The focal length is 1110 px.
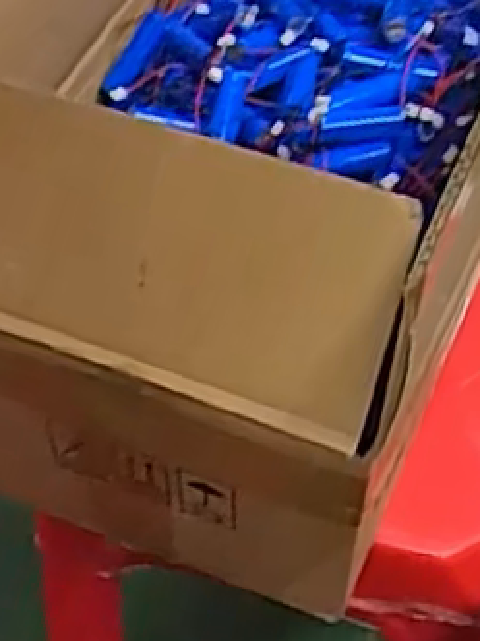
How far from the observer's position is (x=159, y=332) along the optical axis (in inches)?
18.10

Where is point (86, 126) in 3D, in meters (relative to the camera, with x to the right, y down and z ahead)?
(-0.060, -0.075, 0.434)

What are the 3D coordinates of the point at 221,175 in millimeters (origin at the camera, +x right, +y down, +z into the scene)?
(-7, -54, 420)

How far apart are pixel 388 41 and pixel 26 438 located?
26.2 centimetres

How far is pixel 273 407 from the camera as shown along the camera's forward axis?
1.444 ft

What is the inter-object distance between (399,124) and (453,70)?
45 millimetres

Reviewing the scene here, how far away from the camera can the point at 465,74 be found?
1.760 ft

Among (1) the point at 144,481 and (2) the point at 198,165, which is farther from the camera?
(1) the point at 144,481

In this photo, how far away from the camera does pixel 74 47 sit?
541mm

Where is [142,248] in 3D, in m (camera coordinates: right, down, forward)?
(-0.040, -0.029, 0.449)

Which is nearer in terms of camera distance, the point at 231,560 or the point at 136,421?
the point at 136,421

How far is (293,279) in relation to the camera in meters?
0.425

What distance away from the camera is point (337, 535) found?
48.6 centimetres

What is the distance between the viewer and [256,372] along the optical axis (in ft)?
1.450

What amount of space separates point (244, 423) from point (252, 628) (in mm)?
648

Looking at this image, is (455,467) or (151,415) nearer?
(151,415)

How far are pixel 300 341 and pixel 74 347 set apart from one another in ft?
0.324

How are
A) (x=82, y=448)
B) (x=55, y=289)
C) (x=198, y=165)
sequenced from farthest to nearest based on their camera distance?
1. (x=82, y=448)
2. (x=55, y=289)
3. (x=198, y=165)

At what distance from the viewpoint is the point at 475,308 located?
64.6 cm

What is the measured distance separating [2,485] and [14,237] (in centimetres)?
16.5

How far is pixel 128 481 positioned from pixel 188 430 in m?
0.067

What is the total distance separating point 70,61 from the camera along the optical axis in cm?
54.4

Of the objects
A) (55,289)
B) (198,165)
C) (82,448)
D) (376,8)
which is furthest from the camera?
(376,8)
